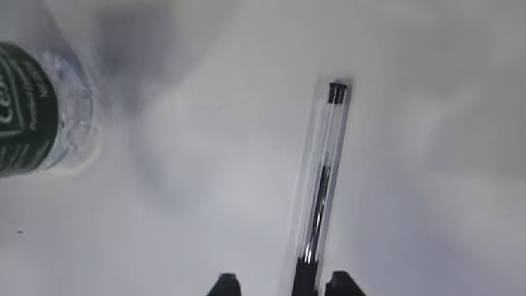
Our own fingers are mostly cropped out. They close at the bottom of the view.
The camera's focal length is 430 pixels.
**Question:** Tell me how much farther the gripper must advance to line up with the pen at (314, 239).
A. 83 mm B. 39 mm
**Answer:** A

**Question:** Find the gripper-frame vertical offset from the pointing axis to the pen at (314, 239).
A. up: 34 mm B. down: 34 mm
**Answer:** B

